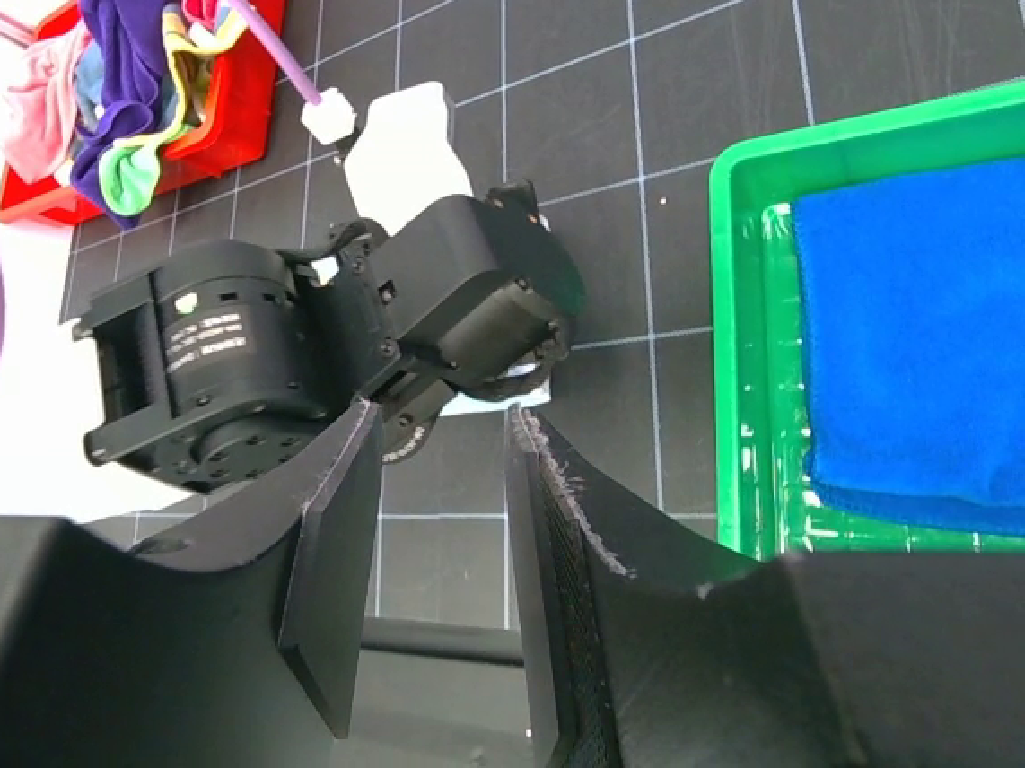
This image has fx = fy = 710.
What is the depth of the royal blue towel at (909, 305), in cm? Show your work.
True size ≈ 17.2 cm
Edges: (909, 176), (909, 523)
Apparent size = 523 − 176 = 347 px
Depth = focal length × true size ÷ apparent size = 710 × 17.2 ÷ 347 = 35.2 cm
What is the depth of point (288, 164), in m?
0.682
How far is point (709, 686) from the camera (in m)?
0.044
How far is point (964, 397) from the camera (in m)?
0.318
